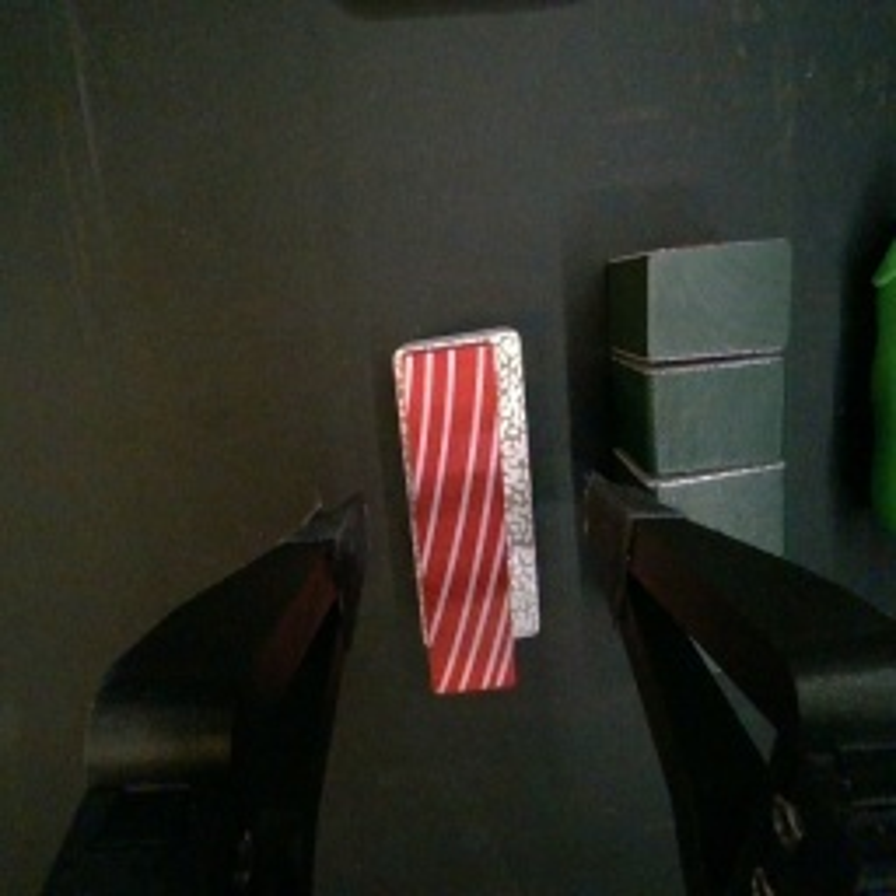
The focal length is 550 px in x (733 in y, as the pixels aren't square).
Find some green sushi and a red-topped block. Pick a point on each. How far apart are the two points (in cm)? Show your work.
Green sushi: at (698, 351), depth ≈ 14.0 cm
Red-topped block: at (460, 512), depth ≈ 15.4 cm
Gap in the image plane ≈ 6.8 cm
Depth gap = 15.4 − 14.0 = 1.4 cm
Straight-line distance = √(gap in the image plane² + depth gap²) = √(6.8² + 1.4²) = 6.9 cm
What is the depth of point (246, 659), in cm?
7.7
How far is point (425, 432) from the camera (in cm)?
15.1
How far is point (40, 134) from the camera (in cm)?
16.4
